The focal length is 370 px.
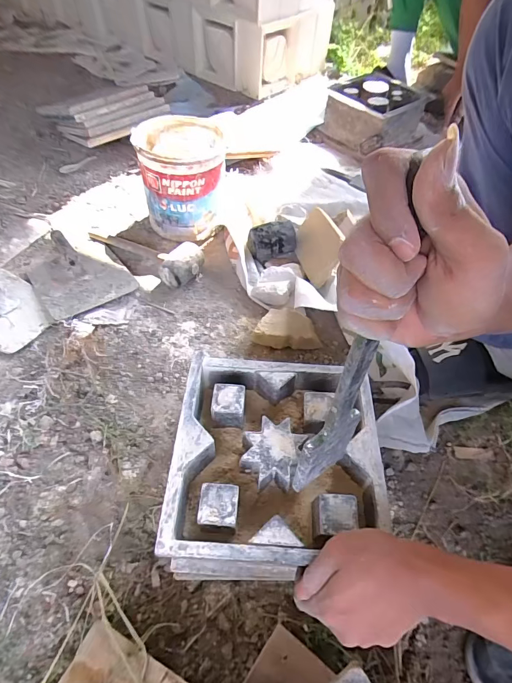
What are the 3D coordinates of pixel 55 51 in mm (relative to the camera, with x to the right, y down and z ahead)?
(-752, -1089, 1403)

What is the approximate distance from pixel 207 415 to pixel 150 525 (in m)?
0.159

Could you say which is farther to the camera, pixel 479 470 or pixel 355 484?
pixel 479 470

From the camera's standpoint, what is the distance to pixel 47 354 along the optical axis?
60.9 cm

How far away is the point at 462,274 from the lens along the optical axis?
174 mm

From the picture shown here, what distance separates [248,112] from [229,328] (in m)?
0.896

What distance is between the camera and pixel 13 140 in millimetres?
1059

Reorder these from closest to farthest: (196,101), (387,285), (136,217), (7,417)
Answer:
(387,285) < (7,417) < (136,217) < (196,101)

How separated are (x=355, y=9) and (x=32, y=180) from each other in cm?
150.3

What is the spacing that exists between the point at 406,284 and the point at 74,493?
50.7 cm

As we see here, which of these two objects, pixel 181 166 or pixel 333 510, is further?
pixel 181 166

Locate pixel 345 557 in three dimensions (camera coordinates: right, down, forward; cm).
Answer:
(7.8, 18.8, 32.5)

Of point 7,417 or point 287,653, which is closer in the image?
point 287,653

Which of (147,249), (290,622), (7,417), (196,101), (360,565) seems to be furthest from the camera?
(196,101)

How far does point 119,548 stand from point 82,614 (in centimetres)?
7.1

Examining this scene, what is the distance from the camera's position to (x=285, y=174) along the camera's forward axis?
39.52 inches

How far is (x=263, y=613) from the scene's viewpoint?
42.6 centimetres

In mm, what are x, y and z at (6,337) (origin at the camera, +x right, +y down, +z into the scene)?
(-432, -7, 647)

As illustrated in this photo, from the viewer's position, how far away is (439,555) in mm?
308

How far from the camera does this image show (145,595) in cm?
44.1

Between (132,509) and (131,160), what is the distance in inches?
35.35

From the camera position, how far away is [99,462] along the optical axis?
0.518 meters

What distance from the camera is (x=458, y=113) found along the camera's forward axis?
1108 millimetres
